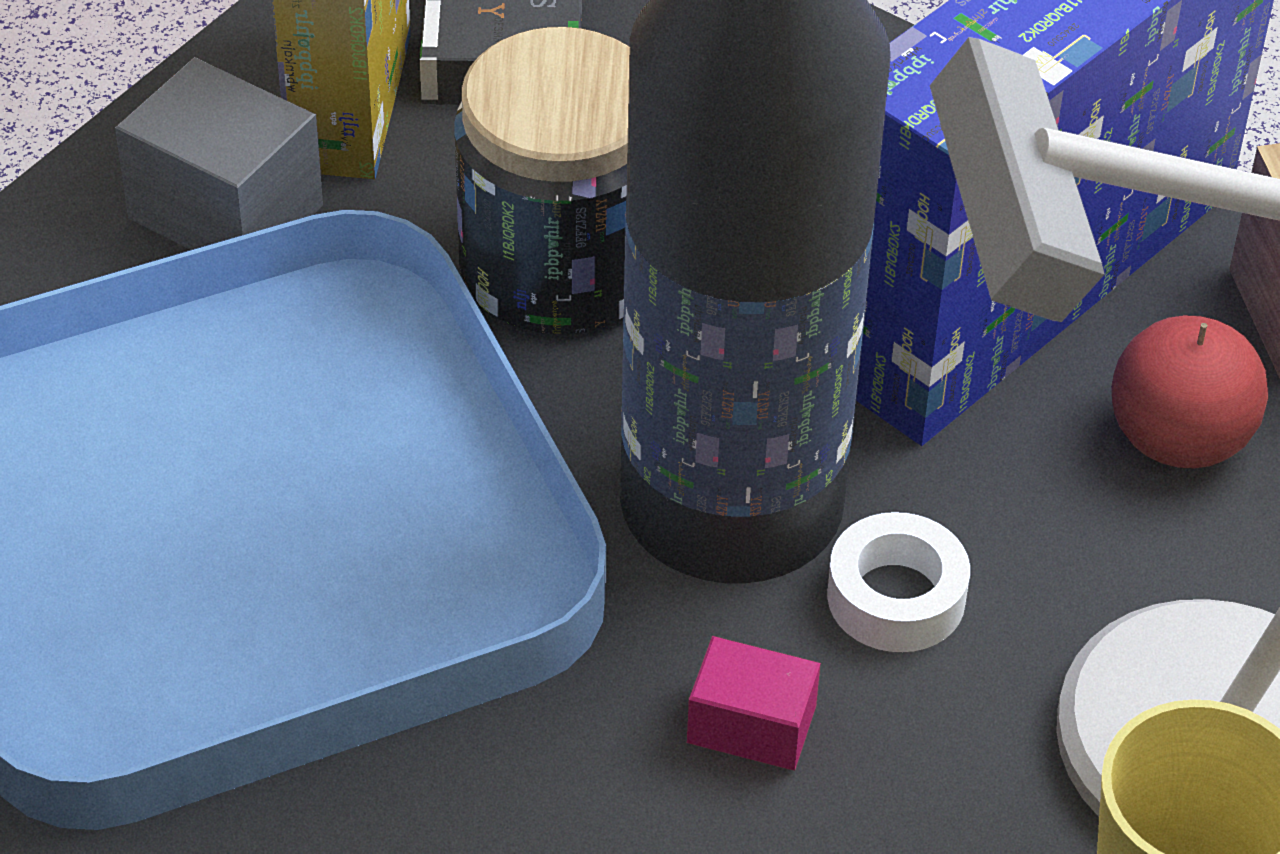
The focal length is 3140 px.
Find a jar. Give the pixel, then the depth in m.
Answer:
(545,179), 1.219 m

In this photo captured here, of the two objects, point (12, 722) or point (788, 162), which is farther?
point (12, 722)

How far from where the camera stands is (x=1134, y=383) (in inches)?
47.88

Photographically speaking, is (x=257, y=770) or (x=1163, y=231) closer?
(x=257, y=770)

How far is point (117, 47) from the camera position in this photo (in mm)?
2443

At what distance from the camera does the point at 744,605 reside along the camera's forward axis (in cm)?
119.4

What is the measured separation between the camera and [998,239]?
0.89 metres

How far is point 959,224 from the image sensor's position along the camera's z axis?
1161 millimetres

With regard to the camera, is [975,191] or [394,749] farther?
[394,749]

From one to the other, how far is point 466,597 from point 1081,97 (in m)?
0.30

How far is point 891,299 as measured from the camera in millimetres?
1208

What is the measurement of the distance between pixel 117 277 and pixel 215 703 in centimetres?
20.2

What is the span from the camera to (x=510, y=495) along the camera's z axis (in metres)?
1.22

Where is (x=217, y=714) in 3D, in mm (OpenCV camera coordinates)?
(-155, 105, 1152)

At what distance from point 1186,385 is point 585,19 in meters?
0.36

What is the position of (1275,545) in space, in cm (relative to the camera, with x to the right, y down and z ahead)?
(24.6, 4.6, 121.9)

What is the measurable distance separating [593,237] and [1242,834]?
357 mm

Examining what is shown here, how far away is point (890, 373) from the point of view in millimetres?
1236
